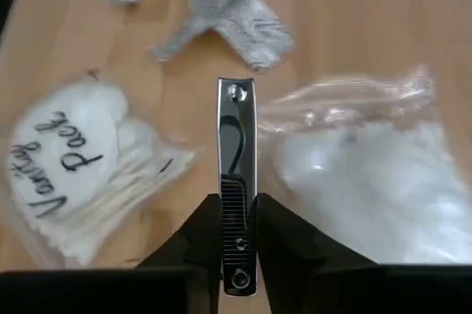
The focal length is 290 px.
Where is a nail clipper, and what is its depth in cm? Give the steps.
Pixel: (236, 173)
Opposite edges: (236, 79), (238, 295)
Size in the image = sqrt((238 - 236)^2 + (295 - 79)^2) = 216 px
True size ≈ 7.5 cm
Depth = focal length * true size / size in the image = 290 * 7.5 / 216 = 10.1 cm
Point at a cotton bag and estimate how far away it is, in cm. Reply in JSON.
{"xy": [387, 181], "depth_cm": 11.5}
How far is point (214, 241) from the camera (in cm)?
7.0
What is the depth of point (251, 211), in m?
0.099
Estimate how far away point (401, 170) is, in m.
0.119
